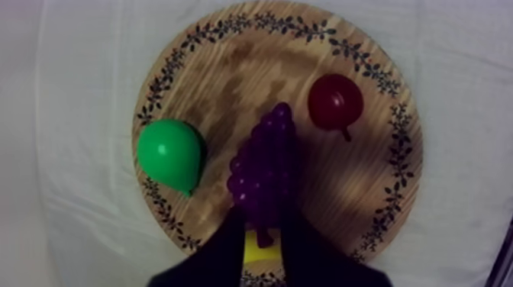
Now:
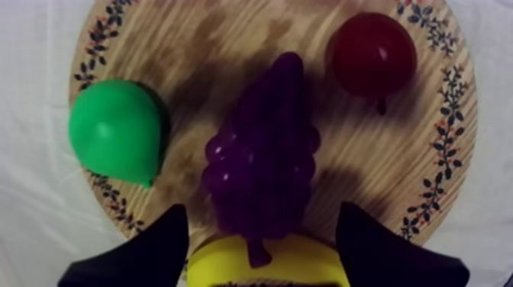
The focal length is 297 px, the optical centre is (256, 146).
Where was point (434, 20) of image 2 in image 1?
[382, 72]
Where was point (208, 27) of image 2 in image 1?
[232, 85]
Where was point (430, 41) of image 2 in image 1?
[380, 88]
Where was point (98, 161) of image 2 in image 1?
[156, 171]
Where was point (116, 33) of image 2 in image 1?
[169, 87]
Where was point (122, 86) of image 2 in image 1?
[174, 123]
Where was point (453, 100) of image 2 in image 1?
[400, 128]
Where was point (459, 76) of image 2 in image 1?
[403, 110]
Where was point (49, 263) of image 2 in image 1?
[95, 266]
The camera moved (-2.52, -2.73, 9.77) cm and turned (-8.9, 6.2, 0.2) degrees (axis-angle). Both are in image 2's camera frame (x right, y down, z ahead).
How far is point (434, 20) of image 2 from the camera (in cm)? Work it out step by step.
Same point in image 1: (382, 72)
Lens distortion: too large to triangulate
Estimated depth ≈ 15.3 cm
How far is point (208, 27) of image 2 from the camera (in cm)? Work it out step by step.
Same point in image 1: (232, 85)
Lens distortion: too large to triangulate
Estimated depth ≈ 19.1 cm
